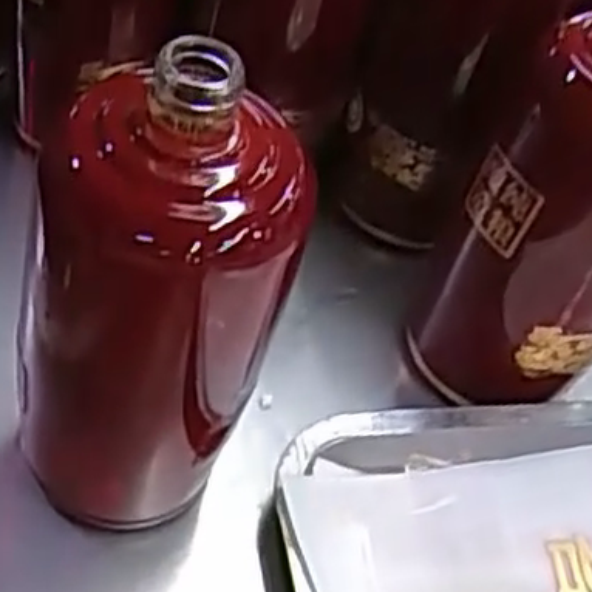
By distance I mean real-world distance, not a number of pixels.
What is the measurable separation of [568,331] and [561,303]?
1.1 centimetres

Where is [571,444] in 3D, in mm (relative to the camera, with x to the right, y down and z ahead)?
(110, 60, 451)

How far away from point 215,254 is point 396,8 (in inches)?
9.31

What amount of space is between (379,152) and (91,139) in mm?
214

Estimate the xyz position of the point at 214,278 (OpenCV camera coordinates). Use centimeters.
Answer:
(-2.4, -0.5, 29.9)

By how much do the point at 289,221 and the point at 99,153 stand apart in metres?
0.059

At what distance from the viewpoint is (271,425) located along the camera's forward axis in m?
0.454

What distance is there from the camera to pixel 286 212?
1.007ft

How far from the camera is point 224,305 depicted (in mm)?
314

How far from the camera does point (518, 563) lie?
0.419 m

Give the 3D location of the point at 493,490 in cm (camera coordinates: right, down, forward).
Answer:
(7.7, 7.7, 43.7)

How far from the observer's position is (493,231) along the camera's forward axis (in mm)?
414

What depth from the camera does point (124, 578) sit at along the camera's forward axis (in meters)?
0.387

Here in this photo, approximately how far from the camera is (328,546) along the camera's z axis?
0.395m

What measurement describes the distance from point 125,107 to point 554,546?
244 mm

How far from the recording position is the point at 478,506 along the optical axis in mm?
432

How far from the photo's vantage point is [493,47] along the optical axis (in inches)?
18.26
